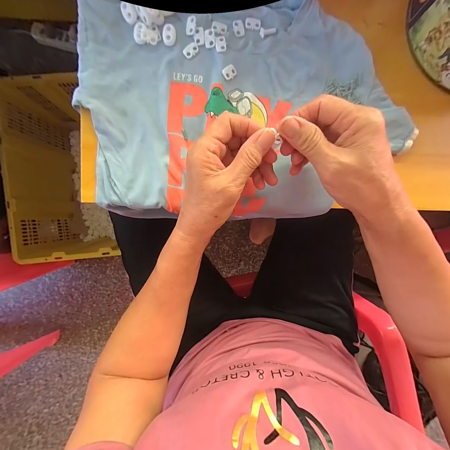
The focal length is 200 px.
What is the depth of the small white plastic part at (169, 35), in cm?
24.3
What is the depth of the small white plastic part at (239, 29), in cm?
24.7
